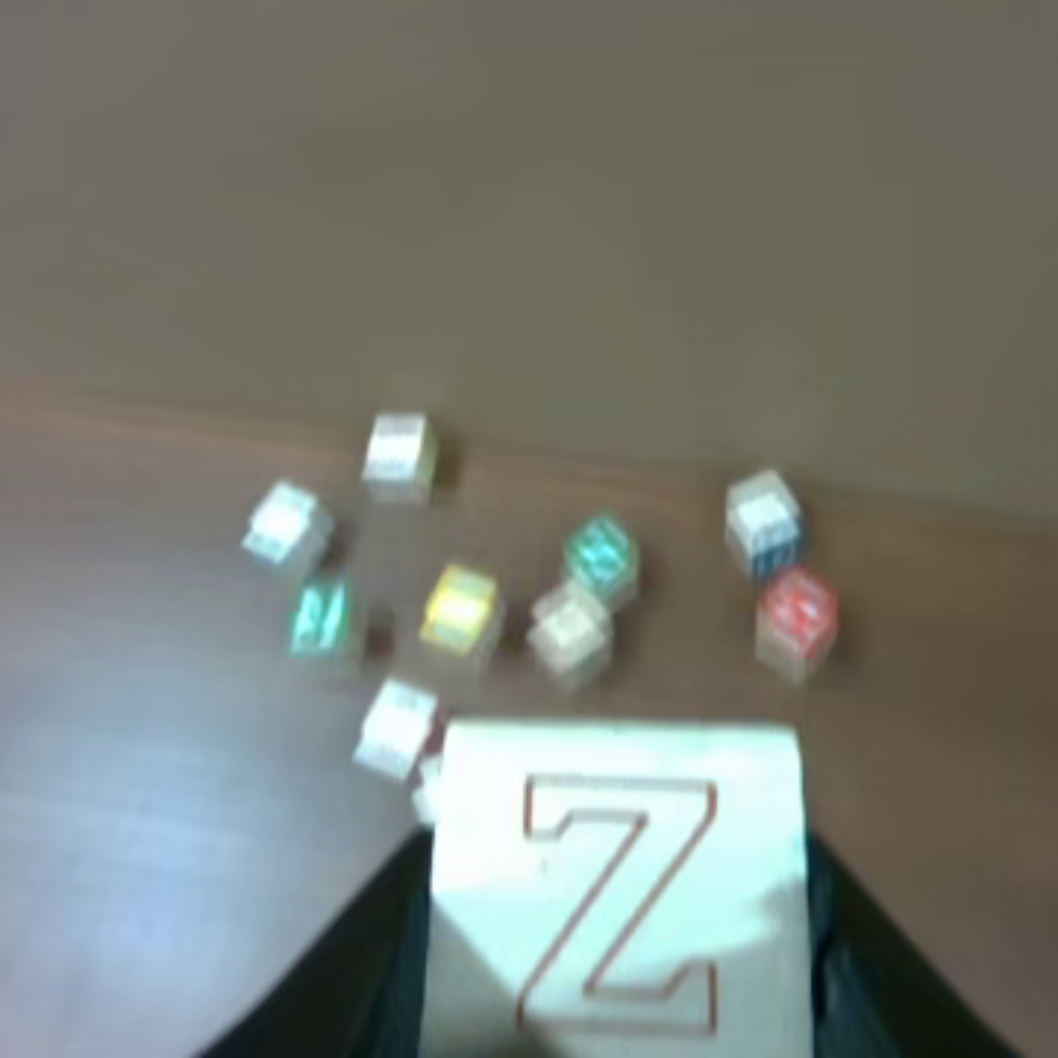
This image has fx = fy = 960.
On the image's horizontal axis, does the white cube seen at (404, 445) fall left or right of the red-marked cube seen at (794, 636)?

left

From what you can see, is the red-marked cube seen at (794, 636) narrow enough to fit between fingers opened to 7.7 cm? Reply YES or NO.

YES

On the screen, which way vertically is the white cube seen at (404, 445) from the red-marked cube seen at (794, 636)? Up or down?

up

